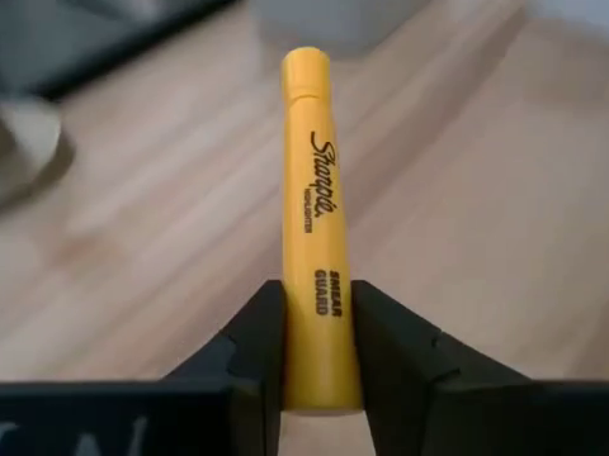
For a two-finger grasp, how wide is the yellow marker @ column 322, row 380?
1.6 centimeters
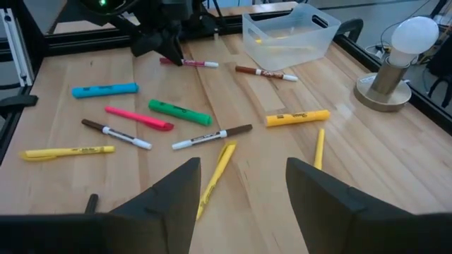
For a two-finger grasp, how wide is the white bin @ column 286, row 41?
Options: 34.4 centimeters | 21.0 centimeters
21.0 centimeters
